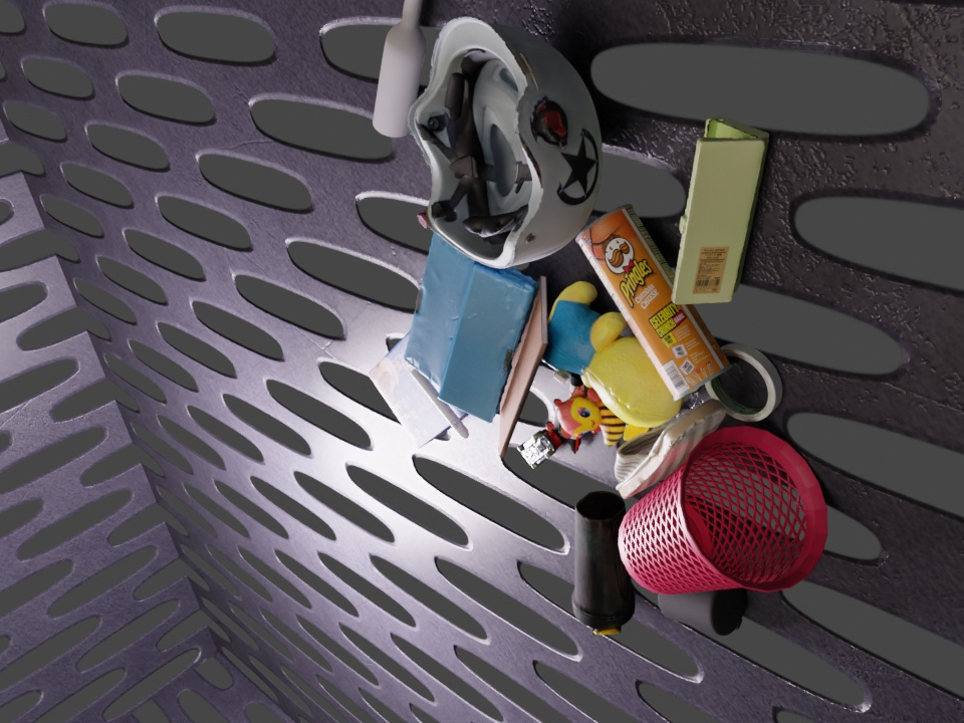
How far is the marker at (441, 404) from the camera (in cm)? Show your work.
Opposite edges: (413, 368), (468, 437)
True size parallel to the image plane ≈ 13.3 cm
Size in pixels = sqrt((468 - 413)^2 + (437 - 368)^2) = 88 px
Focal length ≈ 920 px
Depth = focal length * true size / size in pixels = 920 * 13.3 / 88 = 139.0 cm
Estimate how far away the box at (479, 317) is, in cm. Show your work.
Opposite edges: (509, 268), (461, 411)
True size parallel to the image plane ≈ 20.5 cm
Size in pixels = sqrt((509 - 461)^2 + (411 - 268)^2) = 151 px
Depth = focal length * true size / size in pixels = 920 * 20.5 / 151 = 124.9 cm
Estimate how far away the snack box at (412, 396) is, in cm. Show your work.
Opposite edges: (397, 339), (465, 438)
True size parallel to the image plane ≈ 19.1 cm
Size in pixels = sqrt((465 - 397)^2 + (438 - 339)^2) = 120 px
Depth = focal length * true size / size in pixels = 920 * 19.1 / 120 = 146.4 cm
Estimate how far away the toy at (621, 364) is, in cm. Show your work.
Opposite edges: (554, 301), (667, 421)
True size parallel to the image plane ≈ 20.6 cm
Size in pixels = sqrt((667 - 554)^2 + (421 - 301)^2) = 165 px
Depth = focal length * true size / size in pixels = 920 * 20.6 / 165 = 114.9 cm
